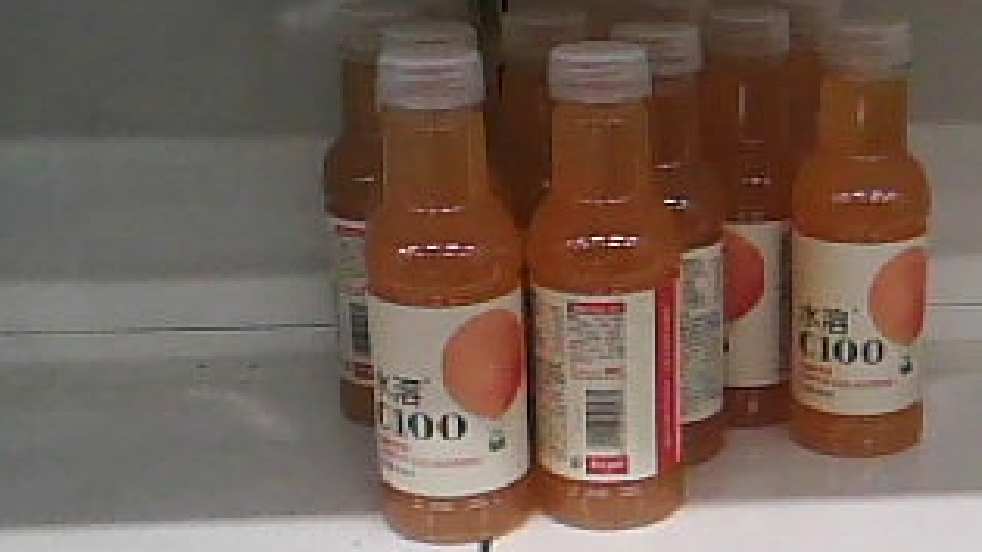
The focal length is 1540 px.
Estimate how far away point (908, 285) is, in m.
0.700
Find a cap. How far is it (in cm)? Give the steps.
Pixel: (593, 70)
Opposite edges: (550, 73), (649, 73)
Size in the image = 649 - 550 = 99 px
Actual size ≈ 3.8 cm
Distance = focal length × actual size / size in the image = 1540 × 3.8 / 99 = 59.1 cm
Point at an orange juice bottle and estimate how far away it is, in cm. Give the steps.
Pixel: (861, 188)
Opposite edges: (860, 23), (860, 453)
Size in the image = 453 - 23 = 430 px
Actual size ≈ 19.5 cm
Distance = focal length × actual size / size in the image = 1540 × 19.5 / 430 = 69.8 cm
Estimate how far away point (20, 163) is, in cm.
80.2
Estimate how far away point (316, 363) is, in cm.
83.6
